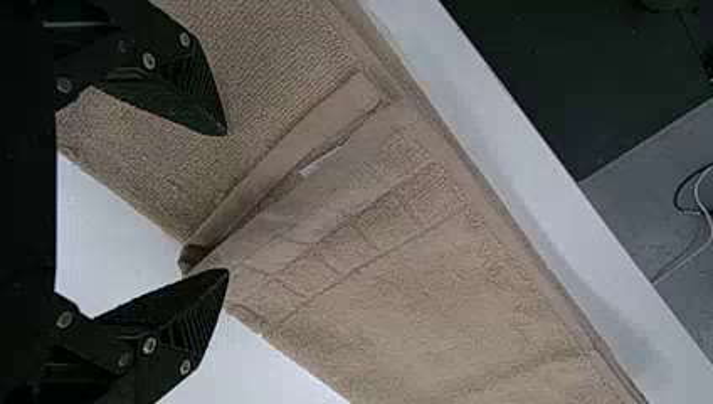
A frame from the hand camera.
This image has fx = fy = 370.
* **more remote of the small white tag at (322, 160) and the surface at (256, 268):** The surface at (256, 268).
* **the surface at (690, 180) depth value:** 109.9 centimeters.
* **the surface at (295, 66) z distance from camera:** 18.0 centimeters.
* **the surface at (441, 186) z-depth:** 20.4 centimeters.
* **measured depth of the surface at (422, 253):** 22.7 centimeters.
* **the surface at (663, 41) depth:** 60.5 centimeters.
* **distance from the surface at (690, 180) to the small white tag at (322, 160):** 135.8 centimeters.
